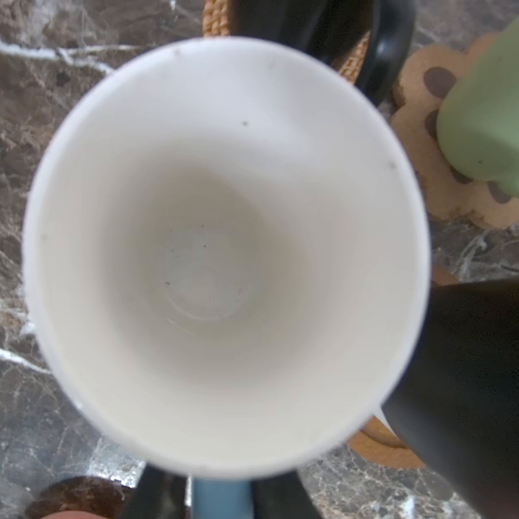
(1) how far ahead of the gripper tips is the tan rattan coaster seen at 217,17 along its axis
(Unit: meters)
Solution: 0.156 m
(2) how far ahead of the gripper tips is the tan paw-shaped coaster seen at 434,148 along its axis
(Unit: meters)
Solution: 0.128 m
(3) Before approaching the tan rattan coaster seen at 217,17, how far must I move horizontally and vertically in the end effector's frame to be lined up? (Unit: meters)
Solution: Right by 0.003 m, up by 0.131 m
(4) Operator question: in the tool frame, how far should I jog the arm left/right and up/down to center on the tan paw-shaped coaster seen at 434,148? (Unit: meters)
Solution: Right by 0.138 m, up by 0.065 m
